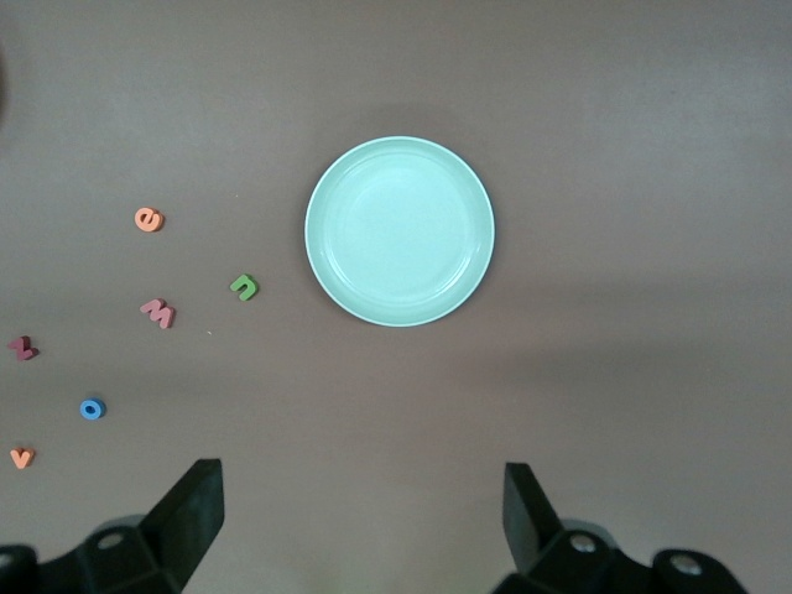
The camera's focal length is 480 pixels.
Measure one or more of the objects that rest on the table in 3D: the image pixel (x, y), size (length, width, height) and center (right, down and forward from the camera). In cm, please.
turquoise plate: [400, 232], [19.5, 19.4, 2.1], [0.4, -6.8, 51.7] cm

